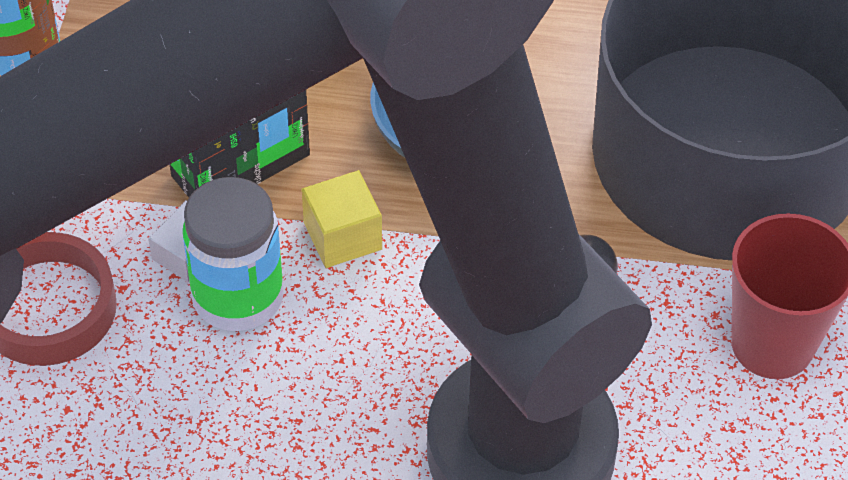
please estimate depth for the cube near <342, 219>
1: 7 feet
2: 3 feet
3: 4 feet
3
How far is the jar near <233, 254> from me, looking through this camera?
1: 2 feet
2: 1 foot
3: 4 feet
3
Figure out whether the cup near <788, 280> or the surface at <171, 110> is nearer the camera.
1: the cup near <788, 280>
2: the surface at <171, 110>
2
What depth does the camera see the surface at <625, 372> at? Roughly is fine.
4 feet
